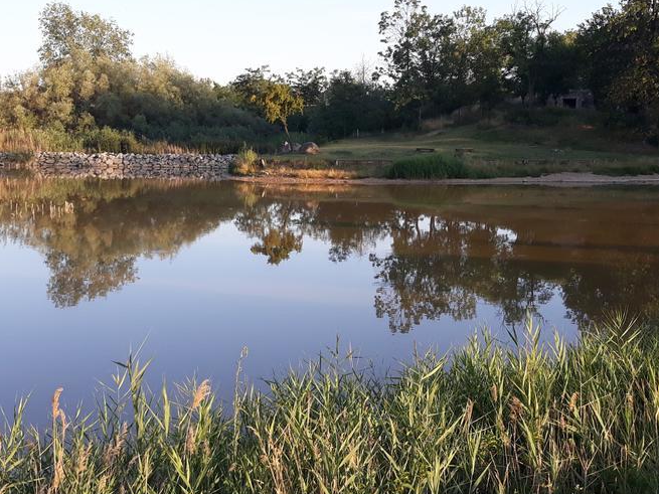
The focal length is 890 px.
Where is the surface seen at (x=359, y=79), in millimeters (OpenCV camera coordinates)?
(2146, -11821, 63144)

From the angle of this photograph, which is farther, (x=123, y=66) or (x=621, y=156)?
(x=123, y=66)

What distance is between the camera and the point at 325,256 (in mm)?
19785

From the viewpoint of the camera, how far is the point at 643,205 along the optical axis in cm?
3002

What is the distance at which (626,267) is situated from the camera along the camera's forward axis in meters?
17.6

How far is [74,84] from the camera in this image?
5711 centimetres

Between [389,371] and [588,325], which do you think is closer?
[389,371]

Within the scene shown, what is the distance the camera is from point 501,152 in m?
44.5

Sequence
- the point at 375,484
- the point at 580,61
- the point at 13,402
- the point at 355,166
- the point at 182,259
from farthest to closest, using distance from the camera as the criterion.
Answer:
1. the point at 580,61
2. the point at 355,166
3. the point at 182,259
4. the point at 13,402
5. the point at 375,484

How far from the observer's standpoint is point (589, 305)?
540 inches

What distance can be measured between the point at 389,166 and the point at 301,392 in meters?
33.5

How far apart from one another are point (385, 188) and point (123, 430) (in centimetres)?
3057

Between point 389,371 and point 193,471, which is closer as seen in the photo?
point 193,471

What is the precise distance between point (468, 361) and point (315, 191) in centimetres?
2840

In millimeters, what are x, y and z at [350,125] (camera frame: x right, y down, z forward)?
(1354, -7751, 56766)

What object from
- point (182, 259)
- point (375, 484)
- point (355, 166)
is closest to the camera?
point (375, 484)

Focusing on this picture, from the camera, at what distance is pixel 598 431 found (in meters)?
6.37

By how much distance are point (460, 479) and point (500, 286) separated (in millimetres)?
9747

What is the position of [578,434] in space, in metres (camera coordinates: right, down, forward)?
(1.83, 1.38, 6.49)

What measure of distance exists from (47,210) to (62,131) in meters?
26.8

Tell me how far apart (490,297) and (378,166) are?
26.5 m

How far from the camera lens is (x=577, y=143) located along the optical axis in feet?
157

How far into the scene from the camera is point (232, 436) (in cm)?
620
